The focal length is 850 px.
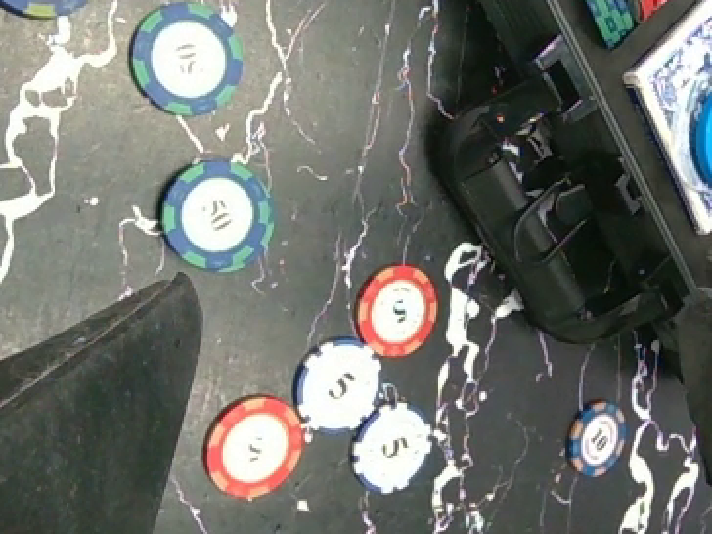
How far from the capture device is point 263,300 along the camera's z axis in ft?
1.107

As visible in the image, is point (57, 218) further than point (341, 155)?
No

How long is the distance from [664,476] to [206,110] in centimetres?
33.7

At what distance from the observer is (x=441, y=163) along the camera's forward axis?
1.191ft

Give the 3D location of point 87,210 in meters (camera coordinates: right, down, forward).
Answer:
(-0.091, -0.020, 0.298)

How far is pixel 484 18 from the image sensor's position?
1.213 feet

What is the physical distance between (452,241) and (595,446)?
148mm

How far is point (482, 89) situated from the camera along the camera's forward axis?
375 millimetres

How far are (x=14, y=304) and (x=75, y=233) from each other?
2.9 cm

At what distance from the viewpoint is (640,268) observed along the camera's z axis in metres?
0.387

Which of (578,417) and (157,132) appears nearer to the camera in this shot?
(157,132)

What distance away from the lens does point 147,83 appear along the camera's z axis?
0.298 meters

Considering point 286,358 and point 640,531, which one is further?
point 640,531

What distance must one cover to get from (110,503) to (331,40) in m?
0.248

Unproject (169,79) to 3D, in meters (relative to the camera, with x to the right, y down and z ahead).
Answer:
(-0.065, -0.066, 0.302)

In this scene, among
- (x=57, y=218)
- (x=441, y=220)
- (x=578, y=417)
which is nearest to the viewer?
(x=57, y=218)

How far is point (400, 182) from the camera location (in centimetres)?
36.0

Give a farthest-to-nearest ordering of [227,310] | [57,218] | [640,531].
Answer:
1. [640,531]
2. [227,310]
3. [57,218]

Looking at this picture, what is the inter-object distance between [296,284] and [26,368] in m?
0.235

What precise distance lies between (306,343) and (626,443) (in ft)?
0.696

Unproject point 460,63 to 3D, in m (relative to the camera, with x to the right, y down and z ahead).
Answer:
(0.047, -0.090, 0.366)

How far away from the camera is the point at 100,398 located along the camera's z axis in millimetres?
115

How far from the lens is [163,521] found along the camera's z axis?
0.330 m
